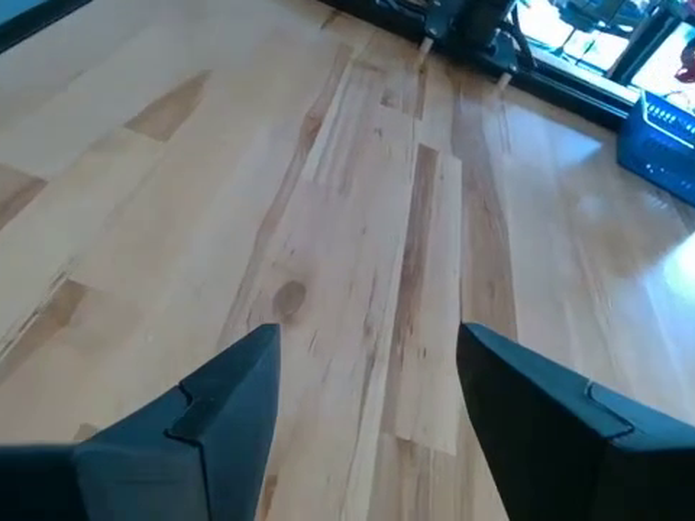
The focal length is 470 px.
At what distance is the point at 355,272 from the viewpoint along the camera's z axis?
1.006 ft

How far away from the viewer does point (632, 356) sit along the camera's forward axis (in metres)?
0.349

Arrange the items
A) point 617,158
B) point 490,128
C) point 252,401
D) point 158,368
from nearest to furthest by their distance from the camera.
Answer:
1. point 252,401
2. point 158,368
3. point 490,128
4. point 617,158

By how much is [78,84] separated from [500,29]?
0.488m

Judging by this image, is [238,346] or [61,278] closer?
[238,346]

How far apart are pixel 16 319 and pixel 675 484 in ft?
0.819

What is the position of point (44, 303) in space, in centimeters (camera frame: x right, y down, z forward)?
(-14.8, 2.1, 22.2)

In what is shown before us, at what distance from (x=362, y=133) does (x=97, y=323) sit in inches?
10.77

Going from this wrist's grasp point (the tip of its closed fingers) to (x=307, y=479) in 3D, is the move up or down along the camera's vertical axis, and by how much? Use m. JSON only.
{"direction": "down", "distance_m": 0.082}

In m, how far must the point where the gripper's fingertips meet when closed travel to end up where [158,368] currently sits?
0.153

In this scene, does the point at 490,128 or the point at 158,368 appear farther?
the point at 490,128

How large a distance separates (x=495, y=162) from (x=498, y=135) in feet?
0.190

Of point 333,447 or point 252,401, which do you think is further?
point 333,447

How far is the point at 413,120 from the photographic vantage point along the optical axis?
1.513ft

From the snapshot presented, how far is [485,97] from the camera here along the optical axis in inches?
21.71

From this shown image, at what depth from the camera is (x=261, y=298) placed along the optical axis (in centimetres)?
26.9

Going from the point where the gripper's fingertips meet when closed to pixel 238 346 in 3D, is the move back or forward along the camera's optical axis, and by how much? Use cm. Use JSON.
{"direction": "back", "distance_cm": 1.9}

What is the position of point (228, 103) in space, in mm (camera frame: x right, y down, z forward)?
(-97, -127, 377)

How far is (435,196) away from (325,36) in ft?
0.810

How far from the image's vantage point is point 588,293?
0.381 metres

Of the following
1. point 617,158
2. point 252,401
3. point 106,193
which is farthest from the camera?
point 617,158

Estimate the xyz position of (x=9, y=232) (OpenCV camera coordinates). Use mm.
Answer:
(-178, -15, 240)

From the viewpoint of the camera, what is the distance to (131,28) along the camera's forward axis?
1.310 ft

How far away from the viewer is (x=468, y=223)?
38.6 centimetres

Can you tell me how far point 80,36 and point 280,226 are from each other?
238mm

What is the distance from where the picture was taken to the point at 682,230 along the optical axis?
1.676 ft

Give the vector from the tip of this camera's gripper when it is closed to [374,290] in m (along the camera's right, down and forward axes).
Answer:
(0.010, 0.000, 0.194)
